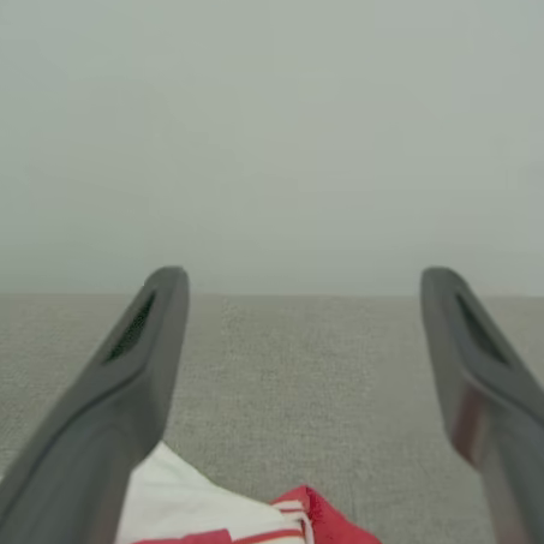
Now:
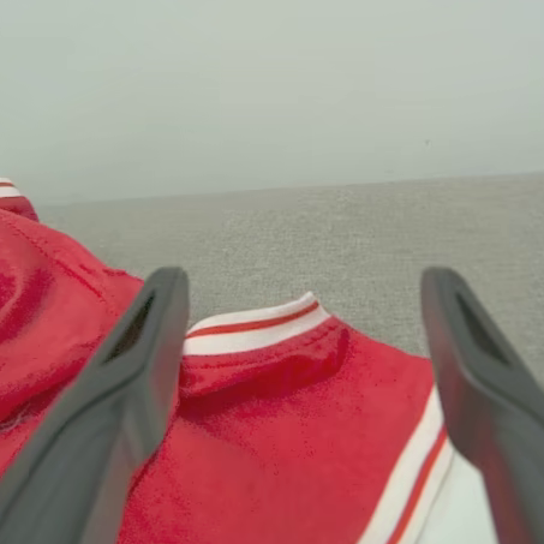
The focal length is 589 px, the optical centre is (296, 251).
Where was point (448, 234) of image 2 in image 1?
[313, 357]
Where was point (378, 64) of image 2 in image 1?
[278, 185]
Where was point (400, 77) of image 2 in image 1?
[297, 198]
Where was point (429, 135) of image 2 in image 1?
[322, 250]
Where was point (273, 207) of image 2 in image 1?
hidden
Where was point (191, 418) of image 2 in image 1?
hidden
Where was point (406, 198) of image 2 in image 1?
[285, 317]
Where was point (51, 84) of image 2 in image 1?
out of view
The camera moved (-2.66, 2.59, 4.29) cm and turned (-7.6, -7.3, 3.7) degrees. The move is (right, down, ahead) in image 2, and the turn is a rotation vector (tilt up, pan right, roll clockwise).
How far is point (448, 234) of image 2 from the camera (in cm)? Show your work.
Match in image 1: (313, 357)
Lens distortion: small
Without the rotation = (313, 357) rotated by (7.6, 7.3, -3.7) degrees = (392, 275)
Shift in x = 392 - 448 = -56 px
Pixels from centre = 392 - 296 = 96 px
Depth = (focal length · move right - pixels from centre · move ahead) / shift = (589 · (-2.66) - 96 · 4.29) / (-56) = (-1566.74 - 411.84) / (-56) = -1978.58 / (-56) = 35.3 cm
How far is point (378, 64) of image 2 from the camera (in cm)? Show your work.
Match in image 1: (278, 185)
Lens distortion: small
Without the rotation = (278, 185) rotated by (7.6, 7.3, -3.7) degrees = (347, 103)
Shift in y = 103 - 64 = 39 px
Pixels from centre = 103 - 251 = -148 px
Depth = (focal length · move down - pixels from centre · move ahead) / shift = (589 · 2.59 - (-148) · 4.29) / 39 = (1525.51 - (-634.92)) / 39 = 2160.43 / 39 = 55.4 cm
